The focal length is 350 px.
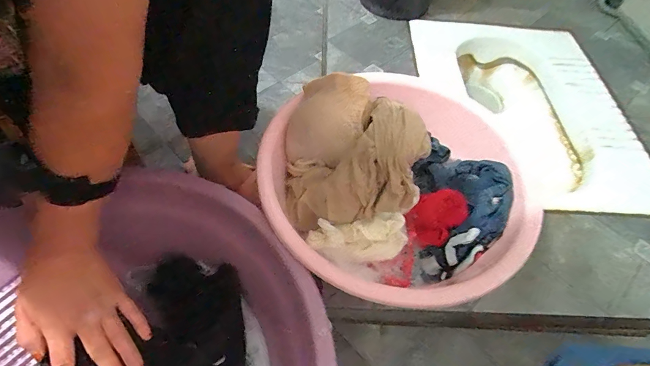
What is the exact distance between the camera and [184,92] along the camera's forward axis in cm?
42.9

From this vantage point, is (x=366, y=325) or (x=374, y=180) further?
(x=366, y=325)

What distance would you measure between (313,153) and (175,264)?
0.25 metres

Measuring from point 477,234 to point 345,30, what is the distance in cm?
65.7

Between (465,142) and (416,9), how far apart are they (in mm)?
550

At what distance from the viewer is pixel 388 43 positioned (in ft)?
2.82

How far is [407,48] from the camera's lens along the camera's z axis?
844 mm

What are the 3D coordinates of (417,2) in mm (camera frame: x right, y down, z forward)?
(238, -468, 914)

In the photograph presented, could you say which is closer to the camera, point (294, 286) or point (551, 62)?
point (294, 286)

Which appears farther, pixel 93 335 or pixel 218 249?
pixel 218 249

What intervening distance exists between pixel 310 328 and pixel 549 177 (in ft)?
2.91

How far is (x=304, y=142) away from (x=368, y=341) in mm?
301

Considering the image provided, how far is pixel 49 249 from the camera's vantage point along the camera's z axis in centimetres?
38.1

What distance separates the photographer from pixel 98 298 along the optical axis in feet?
1.31

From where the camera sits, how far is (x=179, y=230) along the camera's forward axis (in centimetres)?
49.8

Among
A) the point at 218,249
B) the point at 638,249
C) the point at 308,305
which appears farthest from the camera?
the point at 638,249

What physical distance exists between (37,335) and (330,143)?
1.282 ft

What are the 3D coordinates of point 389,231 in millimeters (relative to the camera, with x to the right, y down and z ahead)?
(87, 65, 474)

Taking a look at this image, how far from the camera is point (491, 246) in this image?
446 millimetres

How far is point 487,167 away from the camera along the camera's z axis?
51.3cm

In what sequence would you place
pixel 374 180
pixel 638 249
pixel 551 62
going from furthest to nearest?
pixel 551 62 > pixel 638 249 > pixel 374 180

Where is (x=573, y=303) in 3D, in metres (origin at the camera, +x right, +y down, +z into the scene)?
(0.366, 0.178, 0.519)

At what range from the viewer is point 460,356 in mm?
517
